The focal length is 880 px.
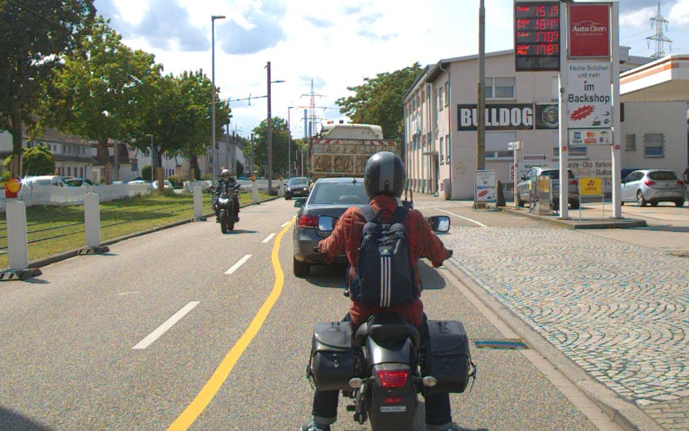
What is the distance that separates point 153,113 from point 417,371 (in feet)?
227

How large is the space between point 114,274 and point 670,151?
2049 inches

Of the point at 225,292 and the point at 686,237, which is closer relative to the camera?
the point at 225,292

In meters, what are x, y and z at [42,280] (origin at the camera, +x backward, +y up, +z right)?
(-14.07, -0.96, -4.72)

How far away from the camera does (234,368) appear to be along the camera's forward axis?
724 centimetres

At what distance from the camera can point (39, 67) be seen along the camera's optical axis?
4418 centimetres

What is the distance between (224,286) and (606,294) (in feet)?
16.9

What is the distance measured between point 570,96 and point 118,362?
20.4 metres

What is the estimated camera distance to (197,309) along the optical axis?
34.0 feet

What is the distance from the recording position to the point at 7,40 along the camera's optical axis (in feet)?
125

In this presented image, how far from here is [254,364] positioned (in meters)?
7.45

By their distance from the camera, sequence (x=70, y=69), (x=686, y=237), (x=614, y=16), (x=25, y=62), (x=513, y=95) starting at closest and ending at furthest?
(x=686, y=237), (x=614, y=16), (x=25, y=62), (x=513, y=95), (x=70, y=69)

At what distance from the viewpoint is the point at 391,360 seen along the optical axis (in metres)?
4.63

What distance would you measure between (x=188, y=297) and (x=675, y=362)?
631cm

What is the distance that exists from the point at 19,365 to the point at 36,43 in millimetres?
35019

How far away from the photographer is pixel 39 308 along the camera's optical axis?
36.0ft

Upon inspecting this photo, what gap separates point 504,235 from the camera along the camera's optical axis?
21.4m

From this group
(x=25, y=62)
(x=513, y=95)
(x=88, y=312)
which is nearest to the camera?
(x=88, y=312)

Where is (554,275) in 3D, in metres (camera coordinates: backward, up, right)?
(-13.17, -0.85, 3.14)

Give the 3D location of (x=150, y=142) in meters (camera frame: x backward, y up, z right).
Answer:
(-73.57, 5.80, -16.05)

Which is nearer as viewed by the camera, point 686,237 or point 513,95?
point 686,237

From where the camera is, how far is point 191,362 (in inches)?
294

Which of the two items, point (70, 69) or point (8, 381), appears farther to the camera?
point (70, 69)
